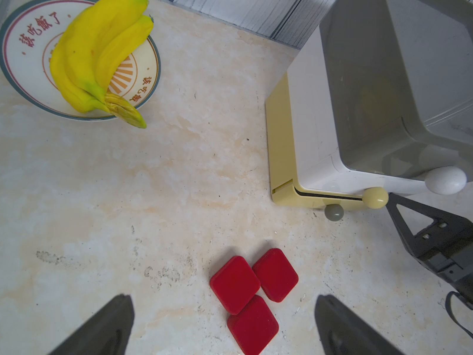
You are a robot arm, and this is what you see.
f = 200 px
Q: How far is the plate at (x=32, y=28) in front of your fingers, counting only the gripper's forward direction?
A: The plate is 281 mm ahead.
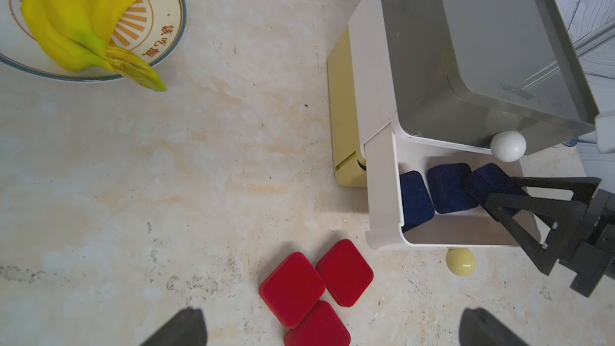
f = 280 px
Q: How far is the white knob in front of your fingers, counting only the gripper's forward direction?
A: The white knob is 169 mm ahead.
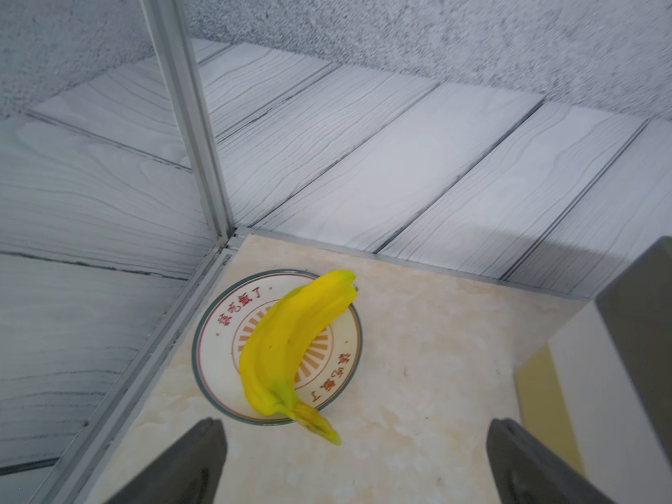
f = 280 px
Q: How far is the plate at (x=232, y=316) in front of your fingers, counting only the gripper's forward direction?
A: The plate is 234 mm ahead.
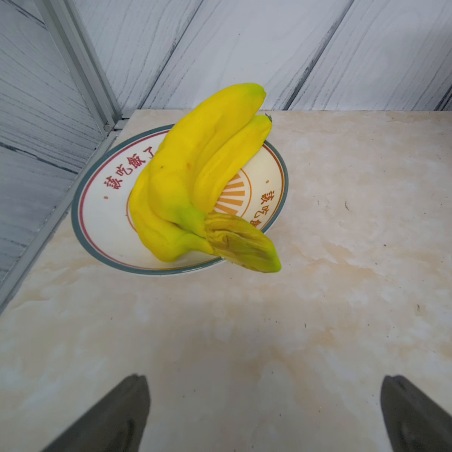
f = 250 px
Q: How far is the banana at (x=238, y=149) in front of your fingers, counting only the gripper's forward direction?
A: The banana at (x=238, y=149) is 193 mm ahead.
